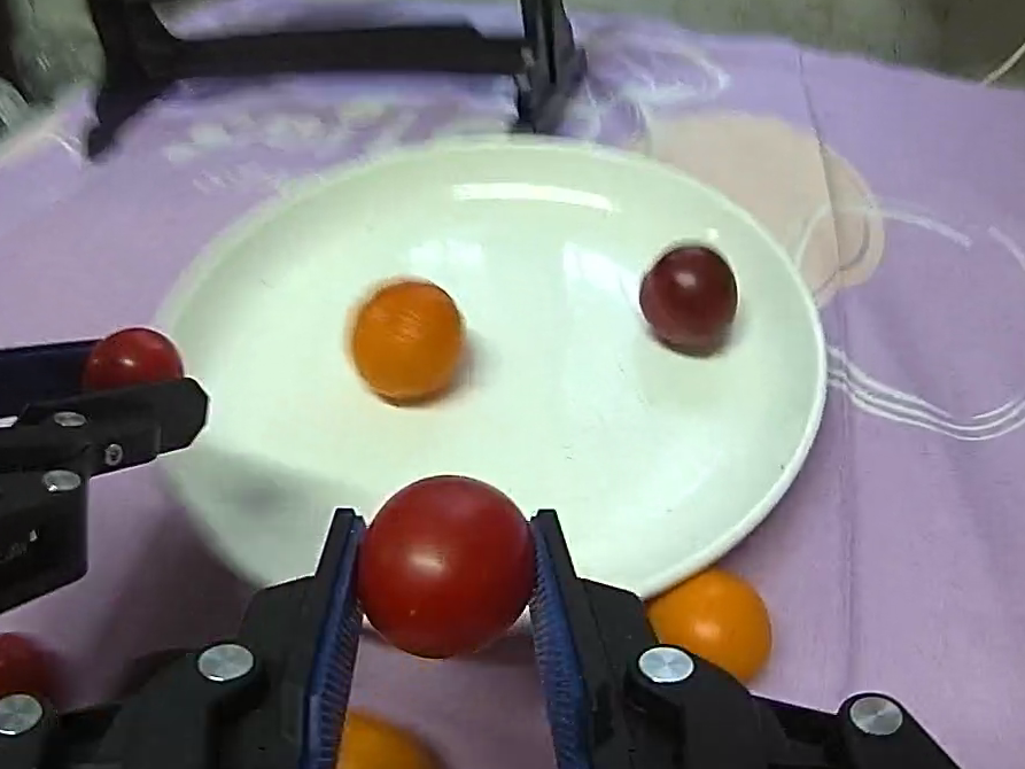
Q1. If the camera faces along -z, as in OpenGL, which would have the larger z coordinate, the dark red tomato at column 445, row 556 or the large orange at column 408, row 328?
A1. the dark red tomato

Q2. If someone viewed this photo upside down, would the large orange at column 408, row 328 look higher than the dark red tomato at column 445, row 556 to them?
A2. no

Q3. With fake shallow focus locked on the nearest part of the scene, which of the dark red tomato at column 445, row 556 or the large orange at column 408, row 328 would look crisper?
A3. the dark red tomato

